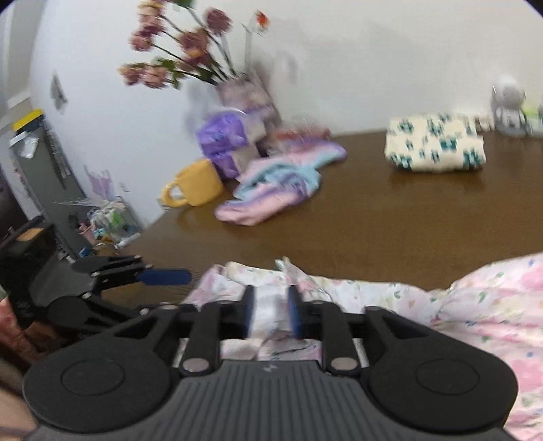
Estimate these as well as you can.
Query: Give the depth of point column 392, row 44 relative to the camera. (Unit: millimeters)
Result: 421 millimeters from the camera.
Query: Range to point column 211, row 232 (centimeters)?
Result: Looks like 42.6 centimeters.
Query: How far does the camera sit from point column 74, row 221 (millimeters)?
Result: Around 2057 millimeters.
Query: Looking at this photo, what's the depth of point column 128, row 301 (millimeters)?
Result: About 348 millimeters from the camera.
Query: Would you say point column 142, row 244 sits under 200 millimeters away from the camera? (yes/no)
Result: no
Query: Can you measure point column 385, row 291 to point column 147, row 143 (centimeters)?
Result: Looks like 124.7 centimeters.
